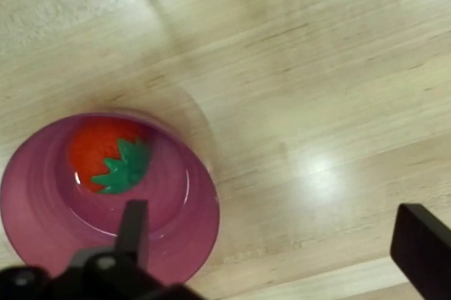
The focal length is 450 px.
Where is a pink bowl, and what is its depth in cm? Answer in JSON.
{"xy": [60, 217], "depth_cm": 29.1}
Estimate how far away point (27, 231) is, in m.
0.263
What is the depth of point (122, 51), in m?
0.249
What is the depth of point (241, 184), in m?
0.284
